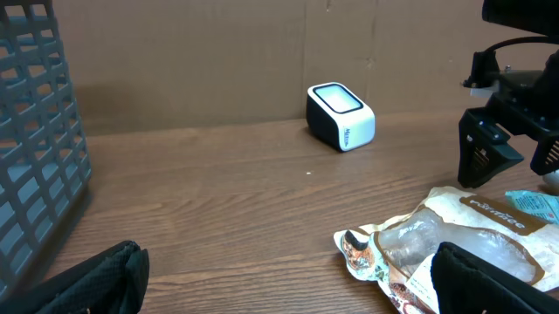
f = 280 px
In this photo, of the point at column 97, row 183 and the point at column 324, row 217, the one closer to the camera is the point at column 324, row 217.
The photo places the point at column 267, row 51 at a depth of 55.5 cm.
In this image, the depth of the point at column 314, row 244 is roughly 32.0 cm.
The photo places the point at column 241, row 59 at a depth of 55.6 cm.
Of the point at column 100, row 219 and the point at column 434, row 23, the camera is farther from the point at column 434, row 23.
The estimated distance from the point at column 241, row 59 to the point at column 434, row 23 is 40.2 cm.
